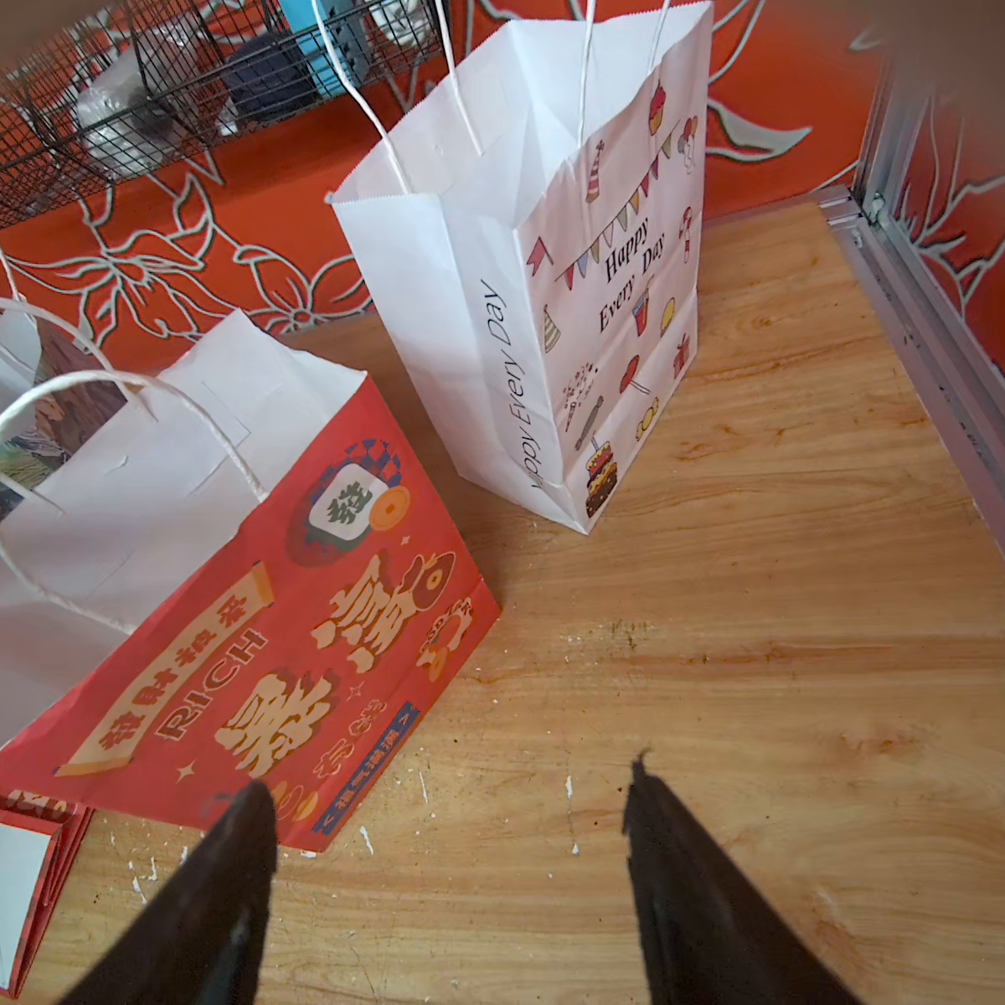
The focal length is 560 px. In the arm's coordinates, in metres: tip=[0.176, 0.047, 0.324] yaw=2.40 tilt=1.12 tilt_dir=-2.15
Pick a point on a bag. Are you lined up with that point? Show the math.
Bag: at (523, 353)
Spot straight below the gripper: (620, 898)
Error right in the picture ≈ 0.000 m
Error up in the picture ≈ 0.244 m
Picture right, in the arm's axes = (cos(yaw), sin(yaw)) = (cos(2.40), sin(2.40)) = (-0.737, 0.675)
Picture up, in the arm's axes = (-sin(yaw), cos(yaw)) = (-0.675, -0.737)
Move = error right * picture right + error up * picture up = 0.000 * (-0.737, 0.675) + 0.244 * (-0.675, -0.737) = (-0.165, -0.180) m
New position = tip + move = (0.176, 0.047) + (-0.165, -0.180) = (0.011, -0.133) m
Distance to move = sqrt((-0.165)^2 + (-0.180)^2) = 0.244 m
Lined up (within 0.02 m)? 0.244 >= 0.02, so no
